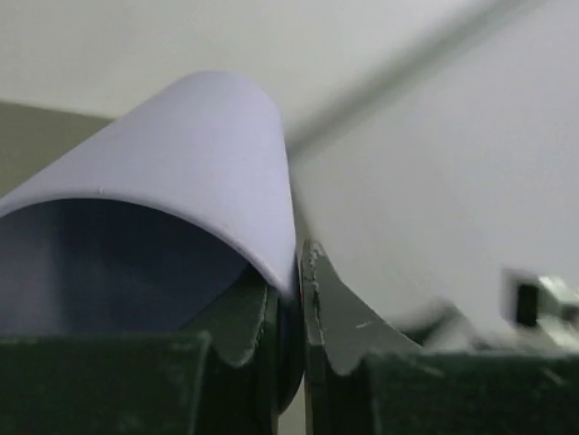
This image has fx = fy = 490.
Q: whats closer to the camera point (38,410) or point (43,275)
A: point (38,410)
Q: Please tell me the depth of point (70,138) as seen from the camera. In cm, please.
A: 62.6 centimeters
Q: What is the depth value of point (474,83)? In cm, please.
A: 83.1 centimeters
